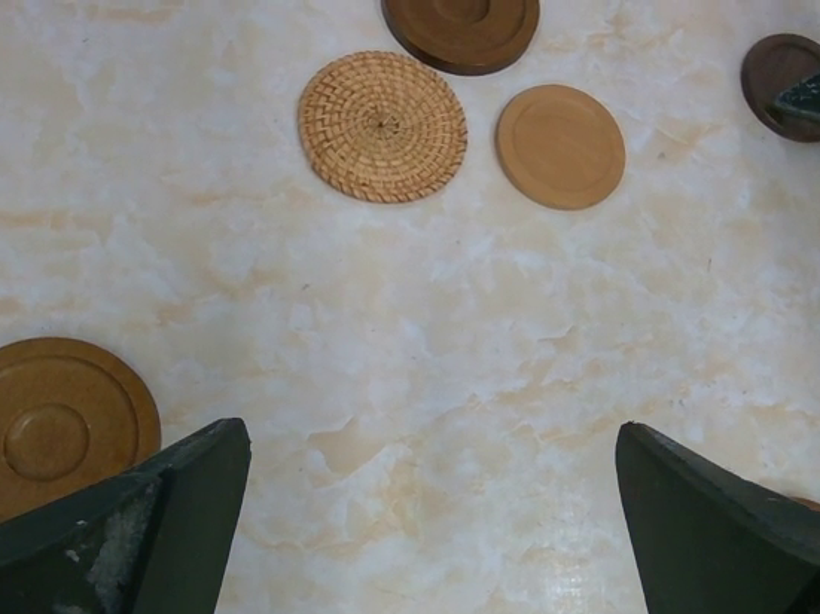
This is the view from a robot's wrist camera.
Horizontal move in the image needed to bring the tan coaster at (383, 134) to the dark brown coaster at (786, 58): right.
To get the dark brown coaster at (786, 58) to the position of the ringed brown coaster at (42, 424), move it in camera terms 46.9 cm to the left, 26.0 cm down and 15.3 cm back.
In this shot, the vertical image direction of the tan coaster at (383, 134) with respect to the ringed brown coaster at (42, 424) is up.
